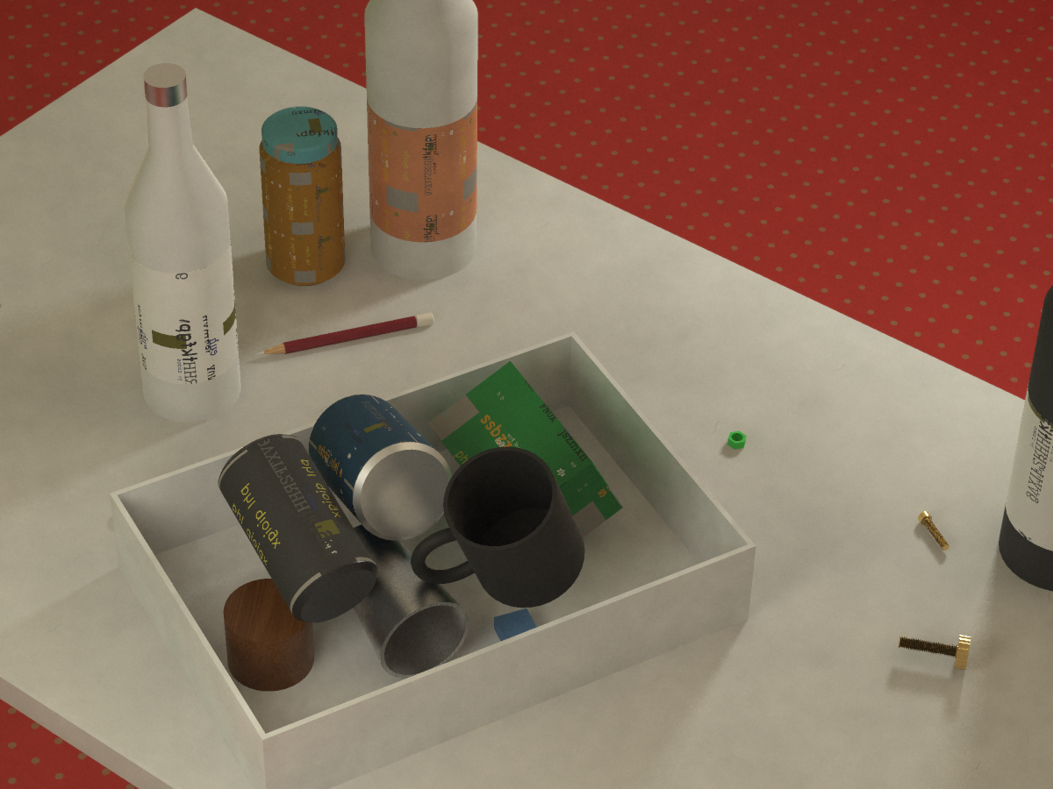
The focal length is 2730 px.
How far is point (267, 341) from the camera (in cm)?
218.3
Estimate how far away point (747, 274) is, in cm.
225.5
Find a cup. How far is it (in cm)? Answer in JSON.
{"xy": [407, 613], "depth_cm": 187.0}
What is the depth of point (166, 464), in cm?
207.6
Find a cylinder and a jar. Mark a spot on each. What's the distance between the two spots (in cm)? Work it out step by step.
Cylinder: pixel (266, 638), depth ≈ 187.3 cm
Jar: pixel (302, 195), depth ≈ 216.4 cm
Gap in the image plane ≈ 32.5 cm
Depth gap = 216.4 − 187.3 = 29.1 cm
Total distance = √(gap in the image plane² + depth gap²) = √(32.5² + 29.1²) = 43.6 cm
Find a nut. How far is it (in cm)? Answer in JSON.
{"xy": [737, 437], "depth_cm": 210.5}
